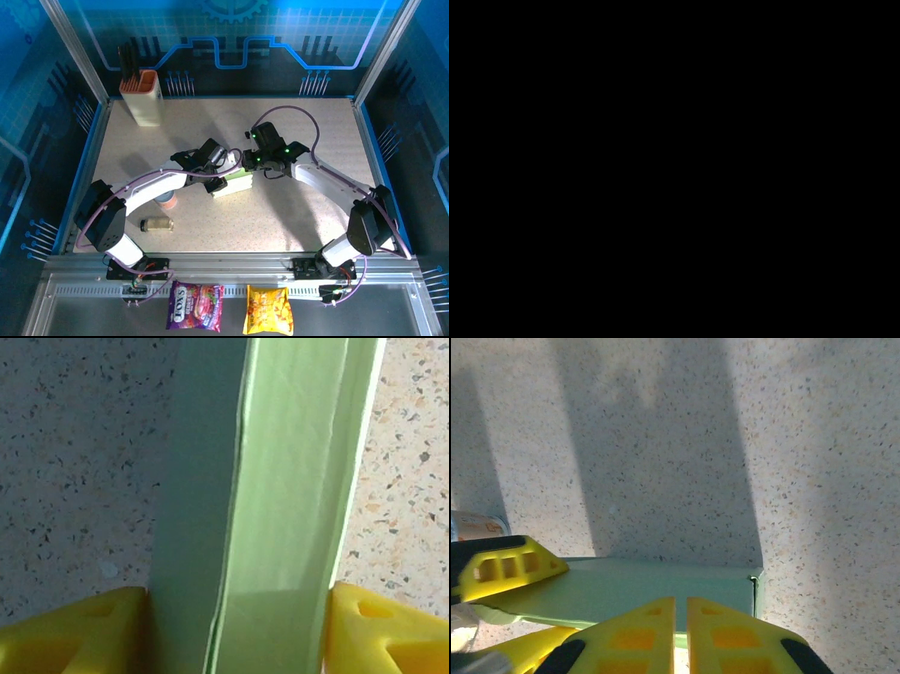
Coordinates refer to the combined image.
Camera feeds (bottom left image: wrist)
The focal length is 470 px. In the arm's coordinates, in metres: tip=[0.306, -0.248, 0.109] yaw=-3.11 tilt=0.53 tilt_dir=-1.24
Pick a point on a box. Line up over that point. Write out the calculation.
Box: at (289, 395)
Going straight down, the gripper lands at: (233, 613)
Error right in the picture ≈ 0.012 m
Error up in the picture ≈ 0.043 m
Picture right, in the arm's axes = (cos(yaw), sin(yaw)) = (cos(-3.11), sin(-3.11)) = (-1.000, -0.032)
Picture up, in the arm's axes = (-sin(yaw), cos(yaw)) = (0.032, -1.000)
Move = error right * picture right + error up * picture up = 0.012 * (-1.000, -0.032) + 0.043 * (0.032, -1.000) = (-0.011, -0.043) m
Target = tip + move = (0.306, -0.248) + (-0.011, -0.043) = (0.295, -0.291) m
Length of the move = sqrt((-0.011)^2 + (-0.043)^2) = 0.044 m
Lined up before the move (within 0.02 m)? 0.044 >= 0.02, so no
